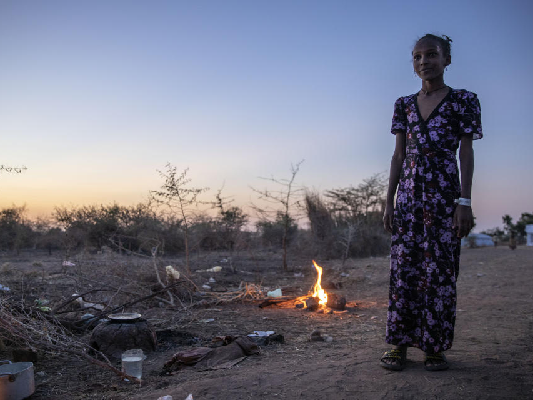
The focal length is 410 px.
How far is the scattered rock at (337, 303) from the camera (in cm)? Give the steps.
Opposite edges: (327, 302), (346, 302)
Real span ≈ 28.2 cm
Apparent span = 346 − 327 = 19 px
Depth = focal length × real span / apparent span = 410 × 28.2 / 19 = 608.5 cm
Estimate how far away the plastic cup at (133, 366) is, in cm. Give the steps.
Opposite edges: (137, 348), (137, 379)
Real span ≈ 24.1 cm
Apparent span = 379 − 348 = 31 px
Depth = focal length × real span / apparent span = 410 × 24.1 / 31 = 318.7 cm
